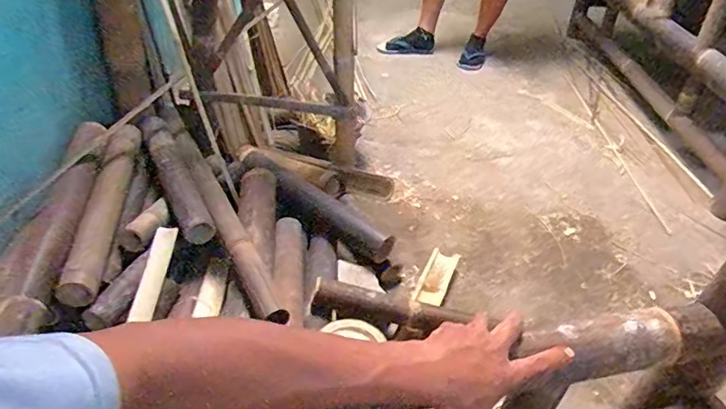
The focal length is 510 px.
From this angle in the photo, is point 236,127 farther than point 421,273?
Yes

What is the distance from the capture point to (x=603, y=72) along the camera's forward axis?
7.757 feet

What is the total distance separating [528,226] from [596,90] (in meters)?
1.09

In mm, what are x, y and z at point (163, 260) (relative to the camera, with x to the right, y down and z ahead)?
(-393, 110, 1005)

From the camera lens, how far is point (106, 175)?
1.05 meters

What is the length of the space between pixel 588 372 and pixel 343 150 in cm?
105.4

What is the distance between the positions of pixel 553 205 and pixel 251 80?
980 mm

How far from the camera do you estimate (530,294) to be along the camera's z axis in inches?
49.64

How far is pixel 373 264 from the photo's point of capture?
3.841 feet

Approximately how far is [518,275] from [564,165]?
1.936 feet

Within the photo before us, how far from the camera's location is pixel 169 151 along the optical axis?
1194 millimetres

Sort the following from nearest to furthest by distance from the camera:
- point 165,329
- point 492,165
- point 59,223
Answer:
point 165,329 < point 59,223 < point 492,165

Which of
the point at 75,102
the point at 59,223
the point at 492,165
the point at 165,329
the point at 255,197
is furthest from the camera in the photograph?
the point at 492,165

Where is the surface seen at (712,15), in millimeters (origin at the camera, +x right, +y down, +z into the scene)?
(1039, -563, 1518)

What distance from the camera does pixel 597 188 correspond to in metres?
1.63

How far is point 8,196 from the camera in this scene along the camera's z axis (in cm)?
94.7

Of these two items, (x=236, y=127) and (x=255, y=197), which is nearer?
(x=255, y=197)

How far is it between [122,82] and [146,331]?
0.89 meters

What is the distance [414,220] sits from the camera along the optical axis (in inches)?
56.05

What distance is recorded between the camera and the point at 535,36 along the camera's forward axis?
2.44m

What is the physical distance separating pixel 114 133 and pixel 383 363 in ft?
3.03

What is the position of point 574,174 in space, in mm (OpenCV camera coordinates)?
(697, -99, 1684)

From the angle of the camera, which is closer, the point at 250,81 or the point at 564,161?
the point at 250,81
